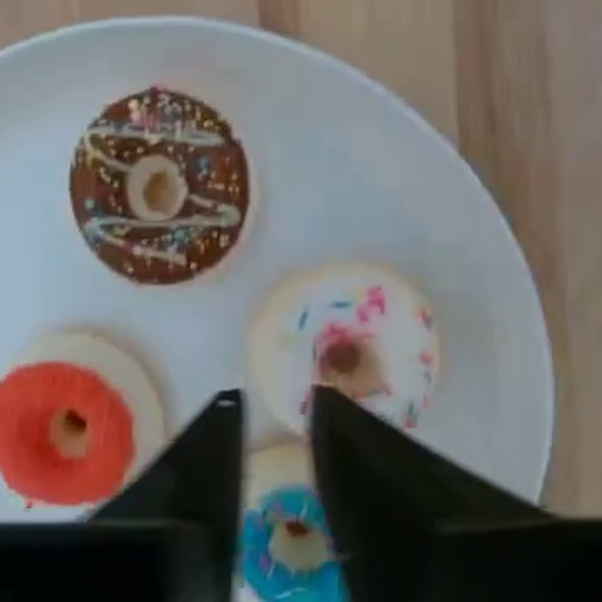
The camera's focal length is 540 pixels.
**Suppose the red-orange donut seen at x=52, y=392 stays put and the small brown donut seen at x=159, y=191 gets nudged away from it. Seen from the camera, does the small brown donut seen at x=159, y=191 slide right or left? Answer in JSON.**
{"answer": "right"}

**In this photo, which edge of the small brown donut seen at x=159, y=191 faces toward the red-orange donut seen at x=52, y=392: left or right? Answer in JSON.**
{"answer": "left"}

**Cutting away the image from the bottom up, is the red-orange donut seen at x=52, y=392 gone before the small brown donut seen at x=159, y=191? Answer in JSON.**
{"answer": "yes"}

